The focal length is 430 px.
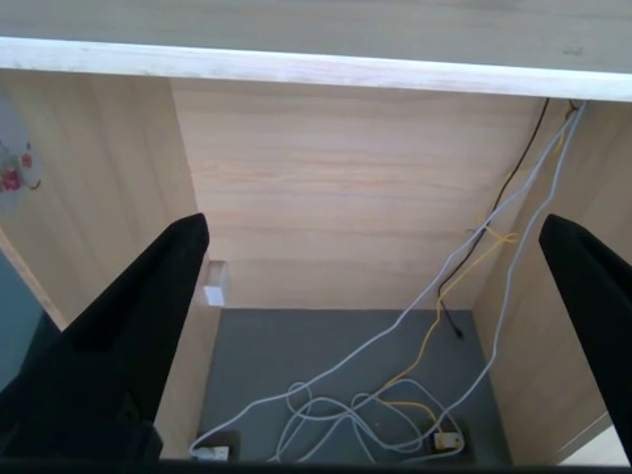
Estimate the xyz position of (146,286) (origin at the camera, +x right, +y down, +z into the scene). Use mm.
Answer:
(-37, 11, 101)

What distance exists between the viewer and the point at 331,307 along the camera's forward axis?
4.105ft

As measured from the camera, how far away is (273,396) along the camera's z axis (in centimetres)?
109.6

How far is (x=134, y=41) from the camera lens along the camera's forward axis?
0.787 ft

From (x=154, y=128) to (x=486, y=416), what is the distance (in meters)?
0.981

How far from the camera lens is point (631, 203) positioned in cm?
65.9

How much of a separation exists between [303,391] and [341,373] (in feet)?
0.352

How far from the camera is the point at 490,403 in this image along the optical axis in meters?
1.090

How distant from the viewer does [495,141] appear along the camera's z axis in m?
0.867

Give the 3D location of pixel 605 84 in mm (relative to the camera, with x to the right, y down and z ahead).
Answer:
(166, -87, 243)

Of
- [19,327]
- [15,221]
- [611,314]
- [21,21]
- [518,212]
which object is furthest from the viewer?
[19,327]

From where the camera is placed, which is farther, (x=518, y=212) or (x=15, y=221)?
(x=518, y=212)

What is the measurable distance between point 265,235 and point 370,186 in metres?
0.272

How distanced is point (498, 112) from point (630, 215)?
0.295m

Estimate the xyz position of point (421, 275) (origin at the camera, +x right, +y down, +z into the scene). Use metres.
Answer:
(0.285, 0.104, 1.153)

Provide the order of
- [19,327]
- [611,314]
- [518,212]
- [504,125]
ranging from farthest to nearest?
[19,327], [518,212], [504,125], [611,314]

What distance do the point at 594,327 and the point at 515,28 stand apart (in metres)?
0.267

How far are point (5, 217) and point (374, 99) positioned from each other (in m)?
0.613

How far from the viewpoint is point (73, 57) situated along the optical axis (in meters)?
0.241

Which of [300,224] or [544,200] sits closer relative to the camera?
[544,200]

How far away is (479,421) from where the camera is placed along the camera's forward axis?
1062 mm

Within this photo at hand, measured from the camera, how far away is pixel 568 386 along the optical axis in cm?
80.9

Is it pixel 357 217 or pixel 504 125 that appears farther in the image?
pixel 357 217
